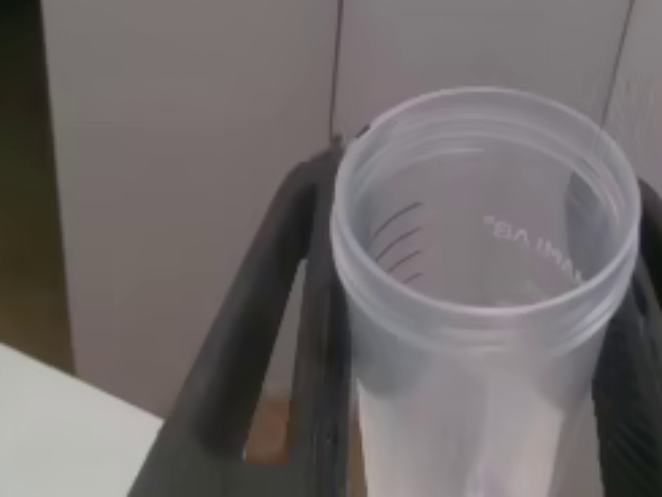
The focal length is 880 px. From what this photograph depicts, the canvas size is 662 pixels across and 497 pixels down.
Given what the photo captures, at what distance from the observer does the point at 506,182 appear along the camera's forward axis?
12.2cm

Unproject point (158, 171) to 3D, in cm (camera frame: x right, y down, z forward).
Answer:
(-25.6, -11.6, 133.5)

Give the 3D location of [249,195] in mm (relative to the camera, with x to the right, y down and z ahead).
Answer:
(-123, -83, 1383)

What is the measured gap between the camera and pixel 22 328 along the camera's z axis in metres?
1.85

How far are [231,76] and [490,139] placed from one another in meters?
1.19

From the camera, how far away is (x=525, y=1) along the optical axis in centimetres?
108.7

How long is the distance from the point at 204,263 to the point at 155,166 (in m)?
0.19

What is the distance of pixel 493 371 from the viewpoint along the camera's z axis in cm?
10.0

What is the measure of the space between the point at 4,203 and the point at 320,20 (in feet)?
4.30

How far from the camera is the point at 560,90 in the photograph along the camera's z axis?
110.9 cm

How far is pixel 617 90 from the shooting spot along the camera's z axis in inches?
41.94

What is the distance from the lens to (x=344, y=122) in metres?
1.33

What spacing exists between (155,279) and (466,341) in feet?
4.50

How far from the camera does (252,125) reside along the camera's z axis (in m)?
1.32

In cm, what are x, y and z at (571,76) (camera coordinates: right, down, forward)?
(30.8, -21.9, 109.5)

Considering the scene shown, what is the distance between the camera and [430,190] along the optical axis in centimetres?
12.4
